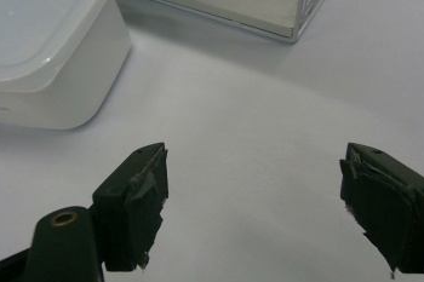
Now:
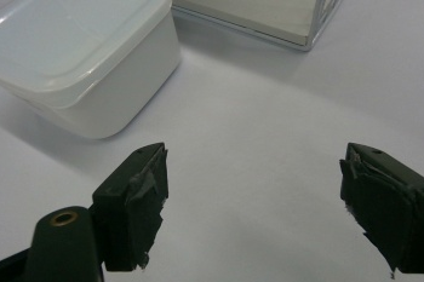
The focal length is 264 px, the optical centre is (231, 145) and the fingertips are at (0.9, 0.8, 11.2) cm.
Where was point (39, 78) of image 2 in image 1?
out of view
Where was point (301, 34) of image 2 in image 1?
[286, 26]
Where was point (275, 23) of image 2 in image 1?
[260, 15]
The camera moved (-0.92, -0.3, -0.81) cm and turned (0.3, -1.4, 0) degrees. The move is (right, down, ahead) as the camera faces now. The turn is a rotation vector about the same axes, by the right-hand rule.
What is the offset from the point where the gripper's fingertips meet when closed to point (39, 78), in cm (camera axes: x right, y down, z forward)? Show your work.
Same point in image 1: out of view, so can't triangulate
Depth ~ 15.2 cm
Right of the camera ~ -11.2 cm
Down from the camera ~ -4.0 cm
From the fingertips = (right, down, depth) - fingertips = (-11.2, -4.0, 15.2) - (0.9, 0.8, 11.2) = (-12.1, -4.8, 4.0) cm
Between the fingers? no
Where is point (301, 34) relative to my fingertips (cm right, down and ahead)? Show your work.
Same point in image 1: (286, 26)
Lens distortion: small
Without the rotation = (286, 26) rotated by (-0.3, 1.4, 0) degrees = (293, 27)
Disparity in x = 293 - 301 = -8 px, too small to triangulate
Depth ~ 22.7 cm
Right of the camera ~ 6.0 cm
Down from the camera ~ -9.7 cm
From the fingertips = (right, down, depth) - fingertips = (6.0, -9.7, 22.7) - (0.9, 0.8, 11.2) = (5.1, -10.5, 11.5) cm
Between the fingers? no
